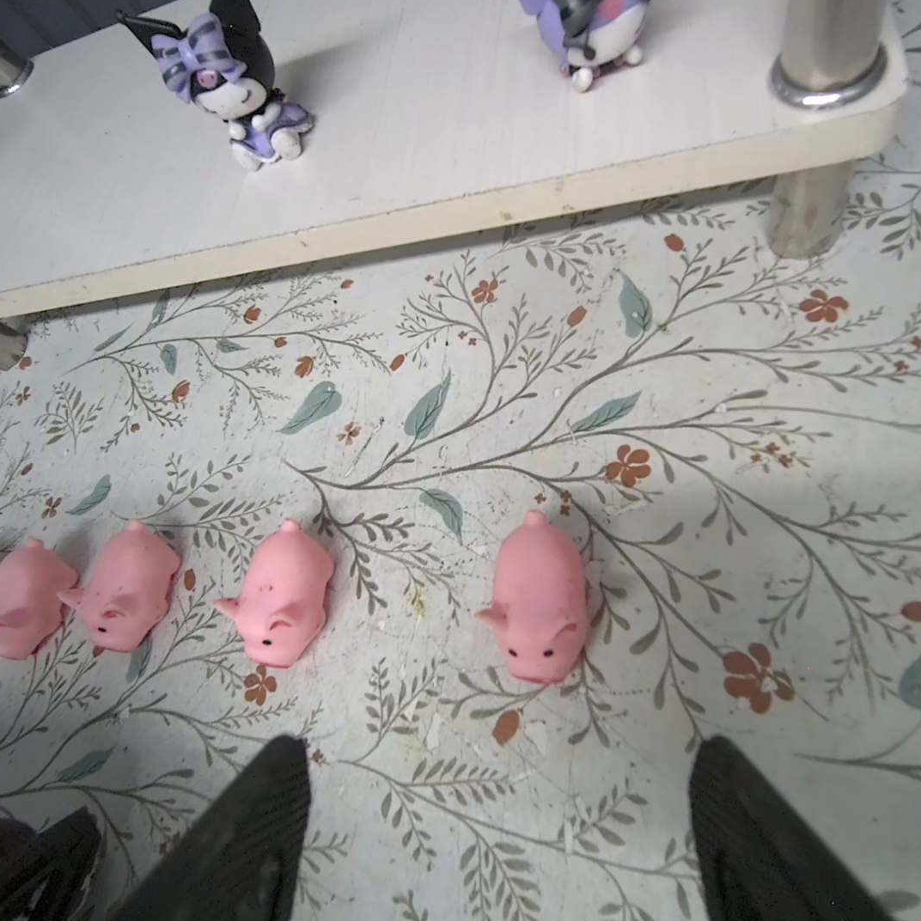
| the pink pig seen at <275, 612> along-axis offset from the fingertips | 9.8 centimetres |
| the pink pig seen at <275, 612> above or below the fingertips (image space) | above |
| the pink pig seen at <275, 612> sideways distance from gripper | 7.9 centimetres to the left |
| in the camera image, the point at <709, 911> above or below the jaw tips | below |
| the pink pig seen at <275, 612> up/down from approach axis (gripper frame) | 5.8 centimetres down |
